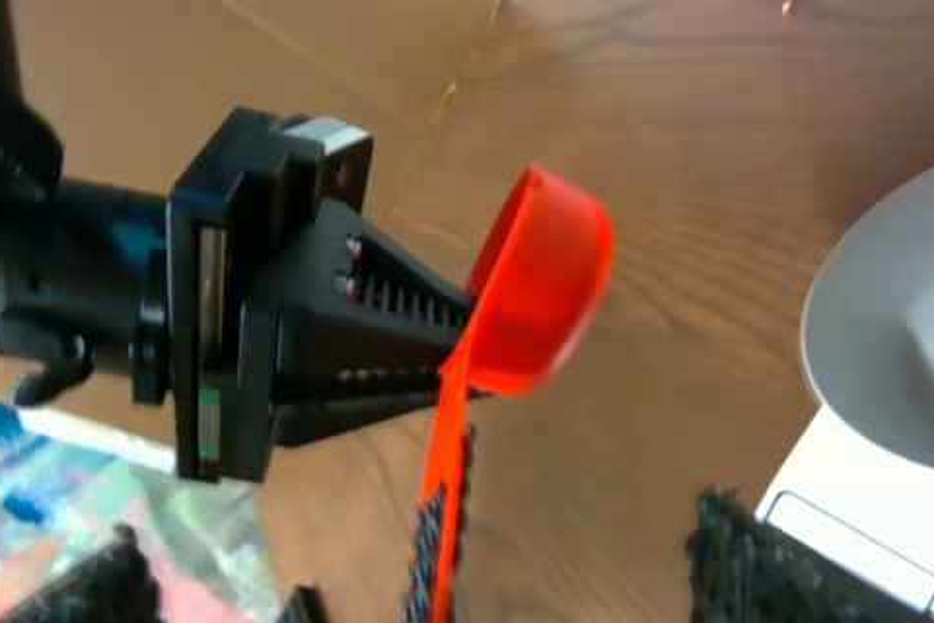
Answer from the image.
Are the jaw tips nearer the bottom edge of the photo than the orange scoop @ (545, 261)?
yes

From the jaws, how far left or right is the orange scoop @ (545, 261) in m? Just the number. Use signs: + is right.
0.036

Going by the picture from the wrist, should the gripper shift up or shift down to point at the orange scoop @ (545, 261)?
up

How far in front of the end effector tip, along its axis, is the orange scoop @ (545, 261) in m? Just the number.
0.082

